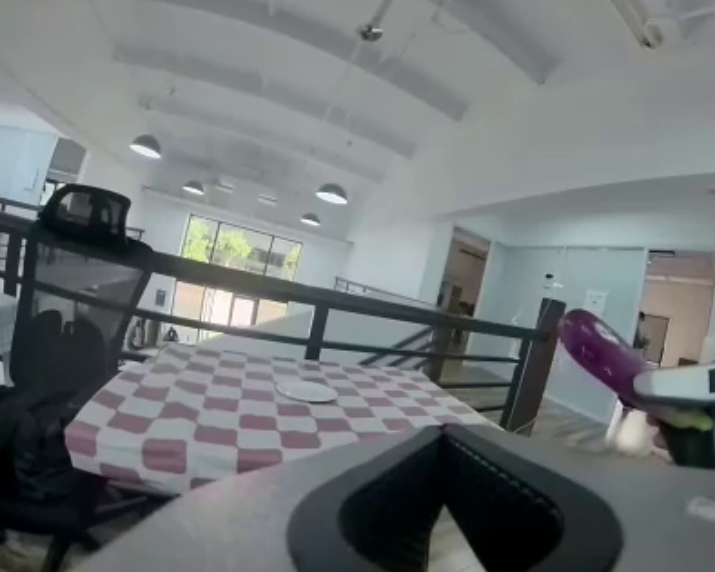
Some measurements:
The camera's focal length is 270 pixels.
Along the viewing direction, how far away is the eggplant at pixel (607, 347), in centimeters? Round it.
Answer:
around 17 cm
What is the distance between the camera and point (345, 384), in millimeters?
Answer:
around 946 mm
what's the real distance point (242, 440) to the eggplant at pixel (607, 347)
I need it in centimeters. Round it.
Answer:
around 63 cm
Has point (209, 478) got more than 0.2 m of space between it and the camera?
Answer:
yes
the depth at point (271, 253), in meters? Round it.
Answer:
around 6.70 m
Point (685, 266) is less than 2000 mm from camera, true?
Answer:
no
